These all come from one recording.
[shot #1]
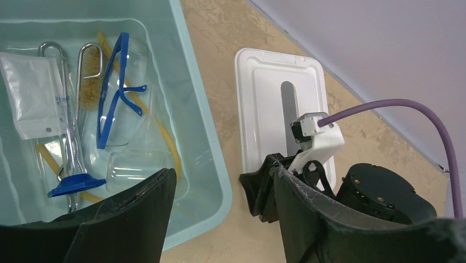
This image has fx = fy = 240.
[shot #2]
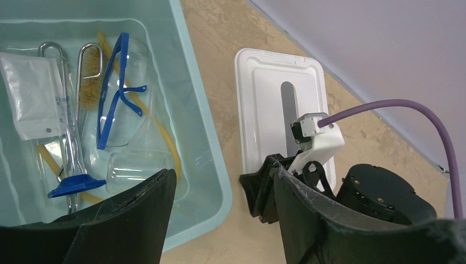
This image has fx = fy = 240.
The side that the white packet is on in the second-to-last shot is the left.
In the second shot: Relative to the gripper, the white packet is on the left.
